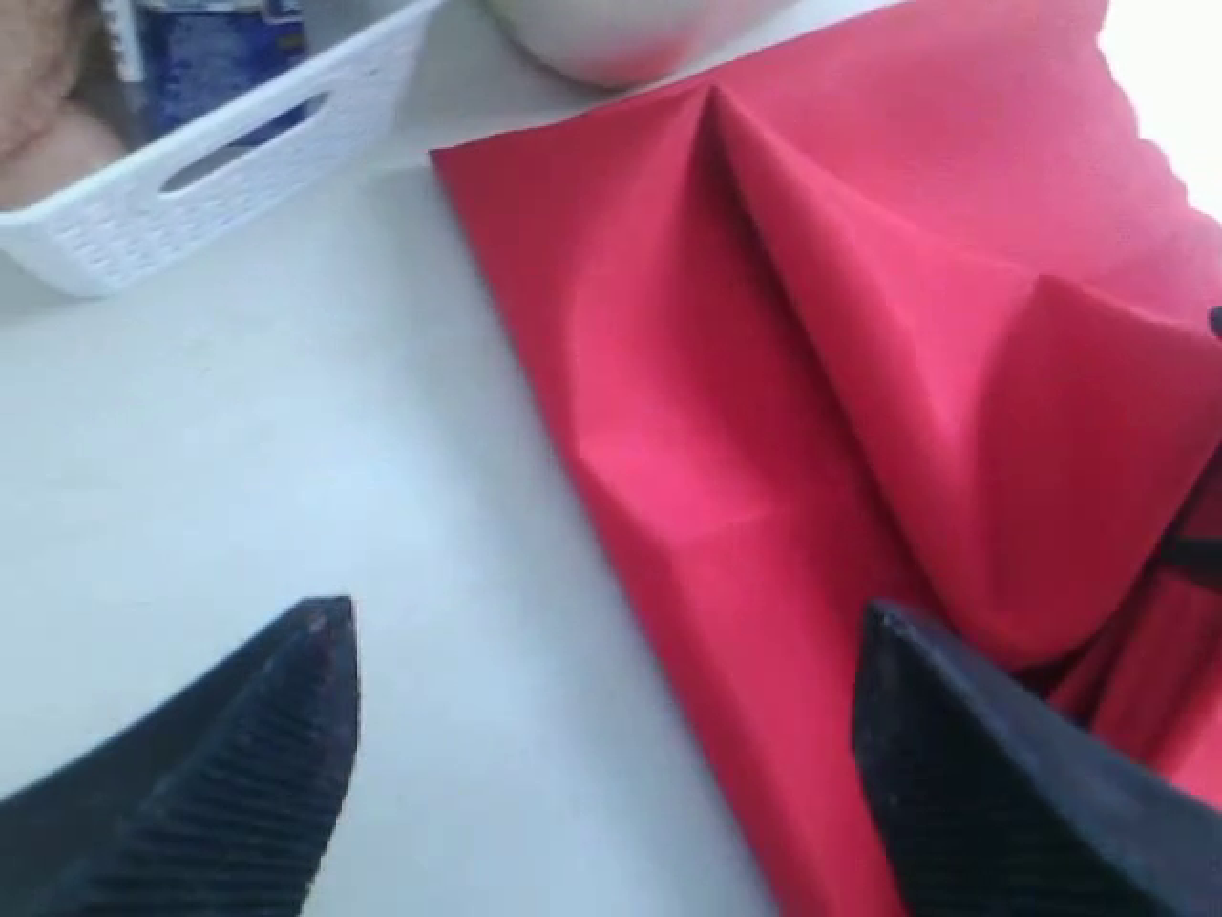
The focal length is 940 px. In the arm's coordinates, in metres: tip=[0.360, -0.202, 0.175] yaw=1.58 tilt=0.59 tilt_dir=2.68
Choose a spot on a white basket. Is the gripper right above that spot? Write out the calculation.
White basket: at (107, 230)
Going straight down, the gripper lands at: (439, 604)
Error right in the picture ≈ -0.092 m
Error up in the picture ≈ 0.098 m
Picture right, in the arm's axes = (cos(yaw), sin(yaw)) = (cos(1.58), sin(1.58)) = (-0.009, 1.000)
Picture up, in the arm's axes = (-sin(yaw), cos(yaw)) = (-1.000, -0.009)
Move = error right · picture right + error up · picture up = -0.092 · (-0.009, 1.000) + 0.098 · (-1.000, -0.009) = (-0.097, -0.093) m
Goal = tip + move = (0.360, -0.202) + (-0.097, -0.093) = (0.263, -0.295) m
Length of the move = √((-0.097)² + (-0.093)²) = 0.134 m
Lined up (within 0.02 m)? 0.134 ≥ 0.02, so no
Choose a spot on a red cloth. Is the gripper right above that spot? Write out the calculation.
Red cloth: at (854, 297)
Going straight down, the gripper lands at: (439, 604)
Error right in the picture ≈ 0.137 m
Error up in the picture ≈ 0.105 m
Picture right, in the arm's axes = (cos(yaw), sin(yaw)) = (cos(1.58), sin(1.58)) = (-0.009, 1.000)
Picture up, in the arm's axes = (-sin(yaw), cos(yaw)) = (-1.000, -0.009)
Move = error right · picture right + error up · picture up = 0.137 · (-0.009, 1.000) + 0.105 · (-1.000, -0.009) = (-0.106, 0.136) m
Goal = tip + move = (0.360, -0.202) + (-0.106, 0.136) = (0.254, -0.066) m
Length of the move = √((-0.106)² + 0.136²) = 0.172 m
Lined up (within 0.02 m)? 0.172 ≥ 0.02, so no
